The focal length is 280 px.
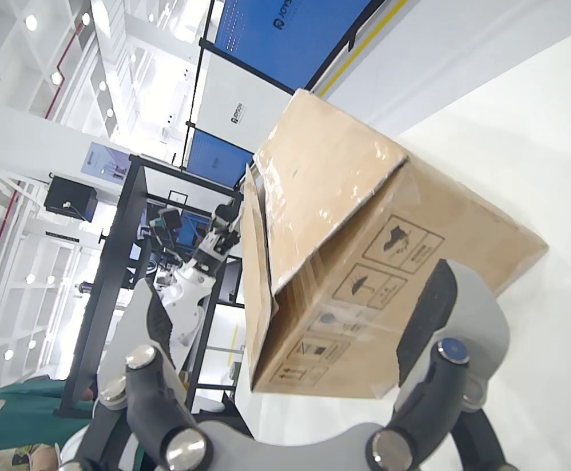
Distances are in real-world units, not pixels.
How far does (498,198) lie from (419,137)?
0.534ft

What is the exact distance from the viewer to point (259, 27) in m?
2.46

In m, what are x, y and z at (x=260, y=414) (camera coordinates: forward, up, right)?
(0.621, -0.417, -0.059)

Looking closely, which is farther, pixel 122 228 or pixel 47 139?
pixel 47 139

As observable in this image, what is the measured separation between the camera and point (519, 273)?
8.46 inches

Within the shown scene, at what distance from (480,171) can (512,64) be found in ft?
3.65

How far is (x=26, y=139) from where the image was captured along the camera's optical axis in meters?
2.98

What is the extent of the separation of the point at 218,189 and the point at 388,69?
1521mm

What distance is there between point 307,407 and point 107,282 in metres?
0.70

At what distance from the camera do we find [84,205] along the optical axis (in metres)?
3.13

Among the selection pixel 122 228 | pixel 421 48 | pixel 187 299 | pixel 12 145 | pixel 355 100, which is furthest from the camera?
pixel 12 145

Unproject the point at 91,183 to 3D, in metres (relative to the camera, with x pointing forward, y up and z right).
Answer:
(3.148, 0.547, -2.106)

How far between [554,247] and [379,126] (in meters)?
1.69

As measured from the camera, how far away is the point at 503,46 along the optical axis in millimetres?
1022

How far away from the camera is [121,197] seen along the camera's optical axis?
0.87 meters

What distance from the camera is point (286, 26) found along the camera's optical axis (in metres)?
2.40

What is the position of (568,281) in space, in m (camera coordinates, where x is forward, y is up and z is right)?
(0.184, -0.035, 0.214)

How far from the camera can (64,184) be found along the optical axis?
3076 millimetres

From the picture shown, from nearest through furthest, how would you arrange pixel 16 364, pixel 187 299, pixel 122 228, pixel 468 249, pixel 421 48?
pixel 468 249 → pixel 187 299 → pixel 122 228 → pixel 421 48 → pixel 16 364

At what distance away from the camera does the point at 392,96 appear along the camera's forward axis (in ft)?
5.44

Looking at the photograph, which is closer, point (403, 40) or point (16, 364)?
point (403, 40)

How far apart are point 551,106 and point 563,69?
35 millimetres

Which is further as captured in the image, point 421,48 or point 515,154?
point 421,48
